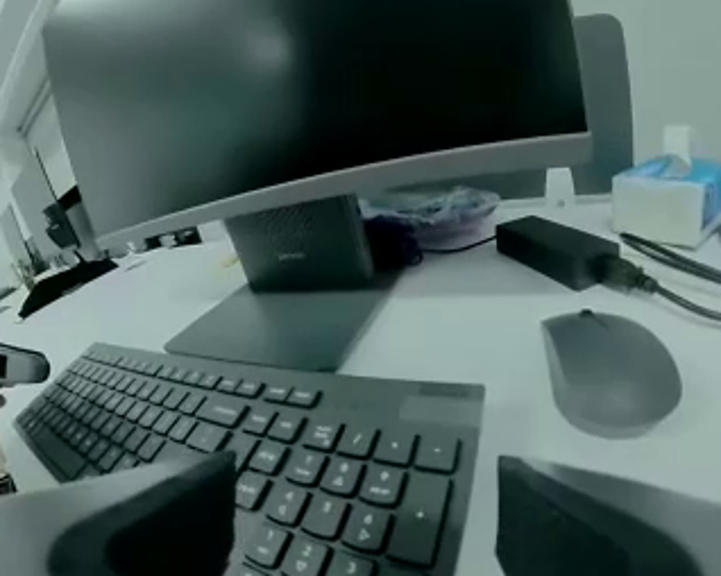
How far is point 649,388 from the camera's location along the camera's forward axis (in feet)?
0.440

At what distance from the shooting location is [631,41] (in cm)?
32.2

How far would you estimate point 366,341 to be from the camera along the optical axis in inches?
10.62

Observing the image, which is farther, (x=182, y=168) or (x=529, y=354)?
(x=182, y=168)

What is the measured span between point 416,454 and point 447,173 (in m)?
0.150

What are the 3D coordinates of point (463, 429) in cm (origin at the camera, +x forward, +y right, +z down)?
(14.6, 4.7, 6.4)

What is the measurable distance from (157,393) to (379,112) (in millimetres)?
247

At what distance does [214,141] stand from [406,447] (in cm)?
25.6

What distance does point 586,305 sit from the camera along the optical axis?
0.782 ft

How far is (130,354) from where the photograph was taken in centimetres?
29.5

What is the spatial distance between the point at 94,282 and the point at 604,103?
1.221 m

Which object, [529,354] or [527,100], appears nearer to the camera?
[527,100]

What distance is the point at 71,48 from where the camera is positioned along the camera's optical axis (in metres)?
0.274

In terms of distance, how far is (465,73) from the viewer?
0.163 m

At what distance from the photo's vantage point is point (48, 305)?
787 millimetres

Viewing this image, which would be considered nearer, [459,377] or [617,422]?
[617,422]

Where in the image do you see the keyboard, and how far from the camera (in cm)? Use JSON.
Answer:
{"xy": [250, 436], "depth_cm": 17.3}

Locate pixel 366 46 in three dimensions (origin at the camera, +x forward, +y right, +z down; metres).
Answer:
(0.176, 0.004, -0.141)
